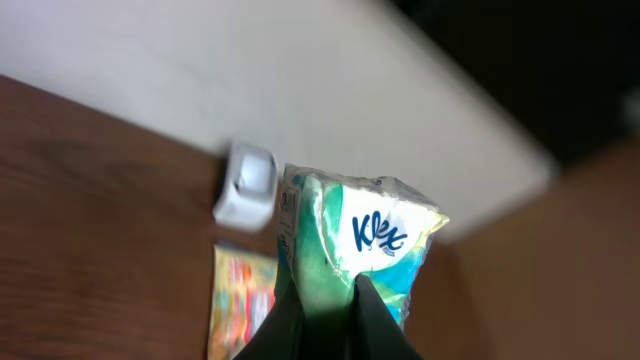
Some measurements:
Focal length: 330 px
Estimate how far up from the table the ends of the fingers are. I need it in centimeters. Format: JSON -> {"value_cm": 37.9}
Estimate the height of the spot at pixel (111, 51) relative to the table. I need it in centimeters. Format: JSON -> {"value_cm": 10.4}
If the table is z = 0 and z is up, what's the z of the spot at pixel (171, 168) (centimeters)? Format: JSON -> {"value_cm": 0.0}
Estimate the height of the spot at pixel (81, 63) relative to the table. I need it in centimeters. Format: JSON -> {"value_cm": 6.2}
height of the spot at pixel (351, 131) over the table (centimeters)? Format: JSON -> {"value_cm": 17.4}
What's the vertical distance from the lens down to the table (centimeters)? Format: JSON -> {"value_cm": 45.0}
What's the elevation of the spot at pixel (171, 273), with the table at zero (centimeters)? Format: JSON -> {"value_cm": 0.0}
